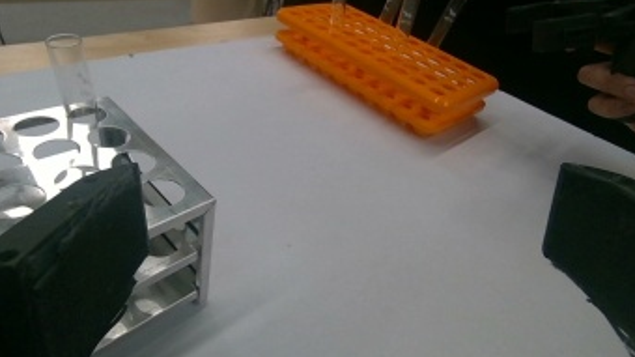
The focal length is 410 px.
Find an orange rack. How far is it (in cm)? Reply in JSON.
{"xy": [423, 86], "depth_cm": 38.3}
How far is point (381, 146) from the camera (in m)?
0.376
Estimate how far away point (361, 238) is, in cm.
27.7
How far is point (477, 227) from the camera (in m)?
0.311
